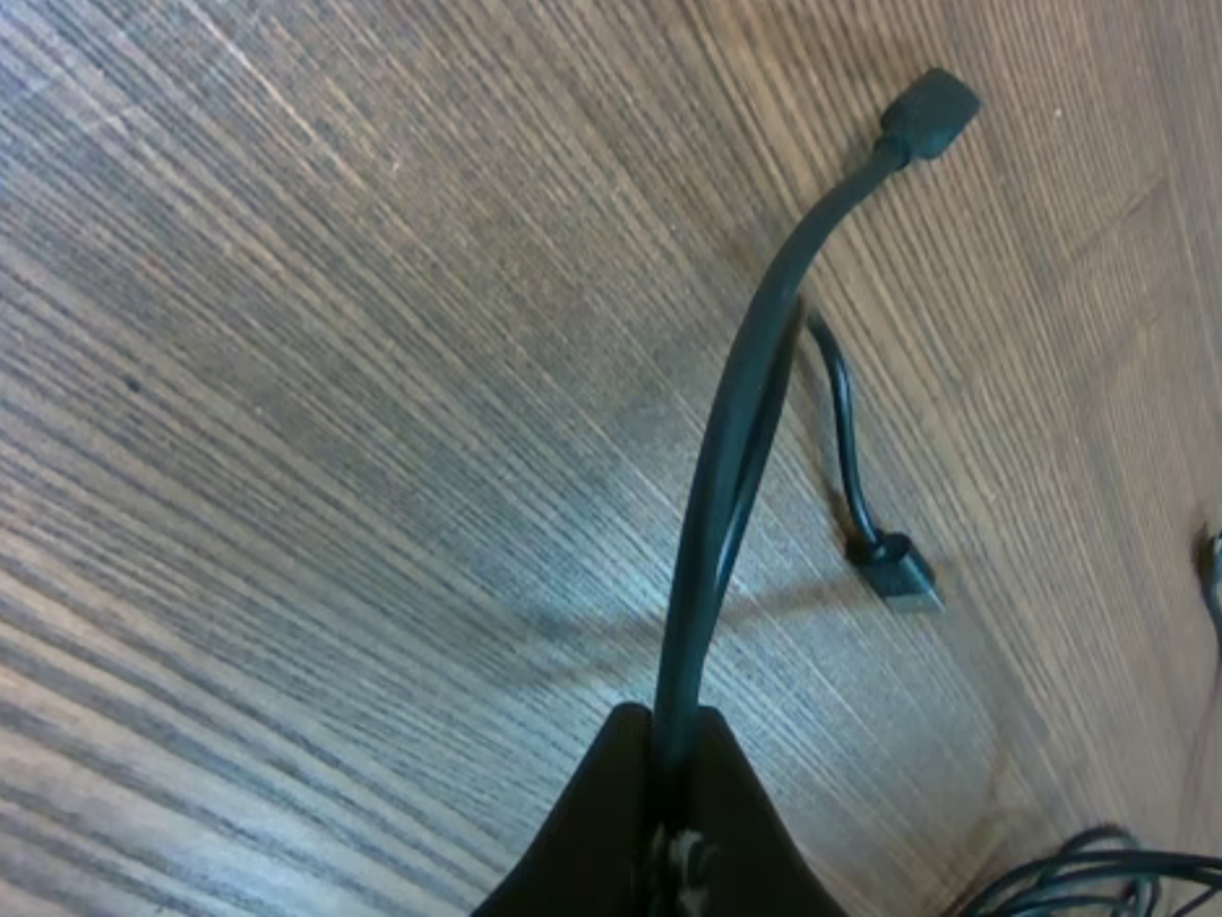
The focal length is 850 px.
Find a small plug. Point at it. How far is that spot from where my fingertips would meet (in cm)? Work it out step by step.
Where the fingertips would meet: pixel (665, 749), depth ≈ 9.5 cm
Small plug: pixel (928, 113), depth ≈ 16.1 cm
Forward = object depth - fingertip depth = 16.1 - 9.5 = 6.6 cm
Right of the fingertips ≈ 5.0 cm
Down from the fingertips ≈ -9.8 cm
Total distance = √(forward² + right² + down²) = √(6.6² + 5.0² + (-9.8)²) = 12.8 cm
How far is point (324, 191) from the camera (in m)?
0.115
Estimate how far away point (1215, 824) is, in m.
0.404
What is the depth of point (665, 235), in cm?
14.5
